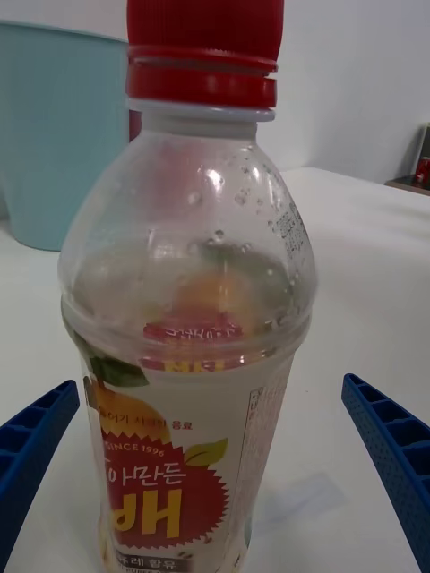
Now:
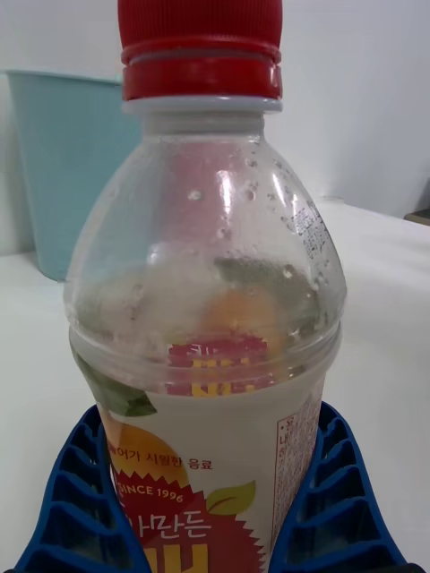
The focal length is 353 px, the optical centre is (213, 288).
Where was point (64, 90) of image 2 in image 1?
[26, 41]
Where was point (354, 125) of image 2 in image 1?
[335, 87]
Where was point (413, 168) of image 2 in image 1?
[395, 133]
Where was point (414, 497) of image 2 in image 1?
hidden
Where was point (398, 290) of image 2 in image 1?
[375, 251]
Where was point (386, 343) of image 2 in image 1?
[362, 300]
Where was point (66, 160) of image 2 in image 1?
[35, 120]
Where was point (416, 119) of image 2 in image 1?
[398, 81]
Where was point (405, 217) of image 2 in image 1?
[386, 183]
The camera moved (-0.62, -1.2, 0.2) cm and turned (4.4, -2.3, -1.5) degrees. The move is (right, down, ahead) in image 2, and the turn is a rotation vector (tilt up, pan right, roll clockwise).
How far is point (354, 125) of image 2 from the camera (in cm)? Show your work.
In image 1: (335, 87)
Lens distortion: small
Without the rotation = (335, 87) rotated by (-4.4, 2.3, 1.5) degrees = (351, 122)
Disparity in x = 351 - 354 = -3 px, too small to triangulate
Depth ≈ 95.4 cm
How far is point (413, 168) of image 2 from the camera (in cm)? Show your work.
In image 1: (395, 133)
Lens distortion: small
Without the rotation = (395, 133) rotated by (-4.4, 2.3, 1.5) degrees = (411, 166)
Disparity in x = 411 - 413 = -2 px, too small to triangulate
Depth ≈ 134.1 cm
